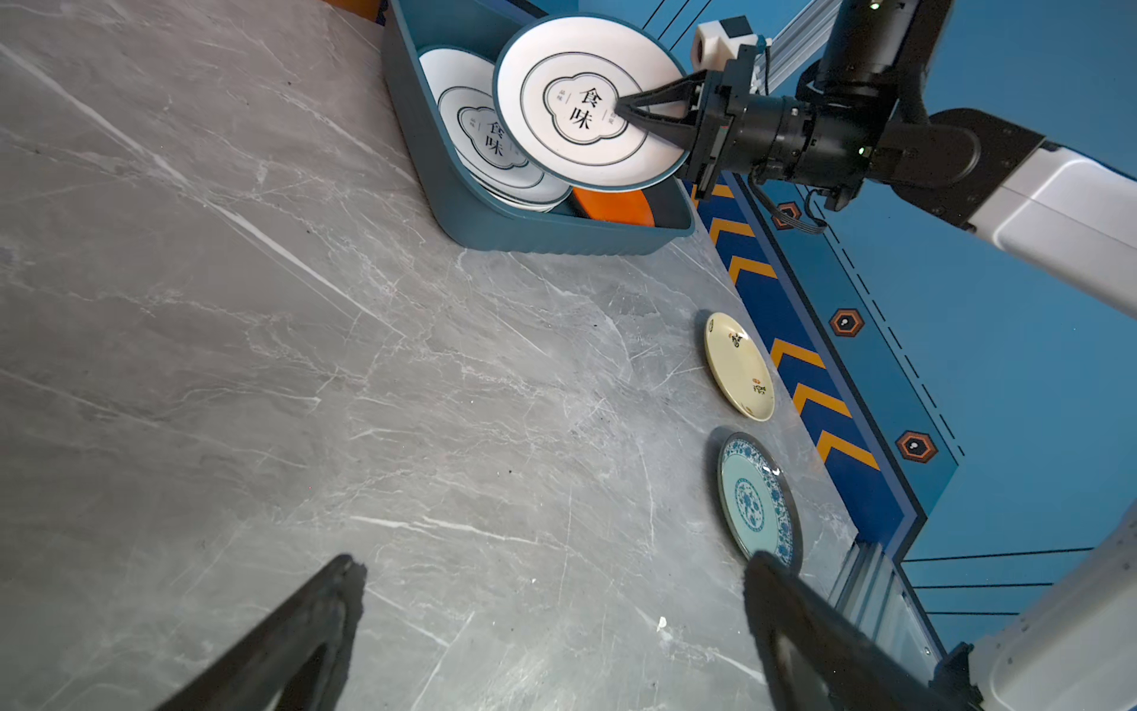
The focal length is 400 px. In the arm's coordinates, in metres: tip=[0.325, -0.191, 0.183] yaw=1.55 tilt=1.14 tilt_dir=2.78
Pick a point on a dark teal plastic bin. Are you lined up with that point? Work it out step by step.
Dark teal plastic bin: at (443, 203)
Going straight down, the gripper lands at: (359, 603)
Offset right in the picture ≈ -0.007 m (measured in the arm's xy plane; from this camera angle, the point appears right of the landing spot)
Offset up in the picture ≈ 0.254 m
Picture right, in the arm's axes = (cos(yaw), sin(yaw)) = (cos(1.55), sin(1.55)) = (0.021, 1.000)
Picture up, in the arm's axes = (-sin(yaw), cos(yaw)) = (-1.000, 0.021)
Move = offset right · picture right + offset up · picture up = -0.007 · (0.021, 1.000) + 0.254 · (-1.000, 0.021) = (-0.254, -0.002) m
New position = tip + move = (0.325, -0.191) + (-0.254, -0.002) = (0.071, -0.193) m
Length of the move = √((-0.254)² + (-0.002)²) = 0.254 m
Lined up (within 0.02 m)? 0.254 ≥ 0.02, so no
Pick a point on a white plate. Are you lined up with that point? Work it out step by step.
White plate: at (535, 147)
Going straight down, the gripper lands at: (359, 603)
Offset right in the picture ≈ 0.046 m
Offset up in the picture ≈ 0.311 m
Picture right, in the arm's axes = (cos(yaw), sin(yaw)) = (cos(1.55), sin(1.55)) = (0.021, 1.000)
Picture up, in the arm's axes = (-sin(yaw), cos(yaw)) = (-1.000, 0.021)
Move = offset right · picture right + offset up · picture up = 0.046 · (0.021, 1.000) + 0.311 · (-1.000, 0.021) = (-0.310, 0.053) m
New position = tip + move = (0.325, -0.191) + (-0.310, 0.053) = (0.015, -0.138) m
Length of the move = √((-0.310)² + 0.053²) = 0.314 m
Lined up (within 0.02 m)? 0.314 ≥ 0.02, so no
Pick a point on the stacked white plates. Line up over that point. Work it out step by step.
Stacked white plates: at (486, 154)
Going straight down, the gripper lands at: (359, 603)
Offset right in the picture ≈ 0.024 m
Offset up in the picture ≈ 0.341 m
Picture right, in the arm's axes = (cos(yaw), sin(yaw)) = (cos(1.55), sin(1.55)) = (0.021, 1.000)
Picture up, in the arm's axes = (-sin(yaw), cos(yaw)) = (-1.000, 0.021)
Move = offset right · picture right + offset up · picture up = 0.024 · (0.021, 1.000) + 0.341 · (-1.000, 0.021) = (-0.340, 0.031) m
New position = tip + move = (0.325, -0.191) + (-0.340, 0.031) = (-0.015, -0.160) m
Length of the move = √((-0.340)² + 0.031²) = 0.341 m
Lined up before the move (within 0.02 m)? 0.341 ≥ 0.02, so no
